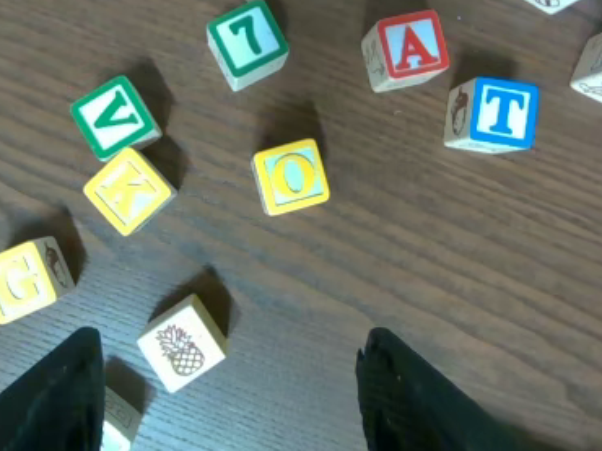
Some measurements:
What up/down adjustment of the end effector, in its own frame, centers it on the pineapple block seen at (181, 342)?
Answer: For the arm to point straight at the pineapple block seen at (181, 342), its up/down shift in the gripper's frame is 10.2 cm down.
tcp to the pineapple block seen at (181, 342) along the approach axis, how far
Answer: To be level with the pineapple block seen at (181, 342), the gripper must still advance 10.9 cm.
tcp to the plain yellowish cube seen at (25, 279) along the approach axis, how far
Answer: To be level with the plain yellowish cube seen at (25, 279), the gripper must still advance 12.3 cm.
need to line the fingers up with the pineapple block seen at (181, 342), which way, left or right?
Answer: The pineapple block seen at (181, 342) lies to the gripper's left.
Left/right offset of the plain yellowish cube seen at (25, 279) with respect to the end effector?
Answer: The lateral move that lines the hand up with the plain yellowish cube seen at (25, 279) is 9.1 cm left.
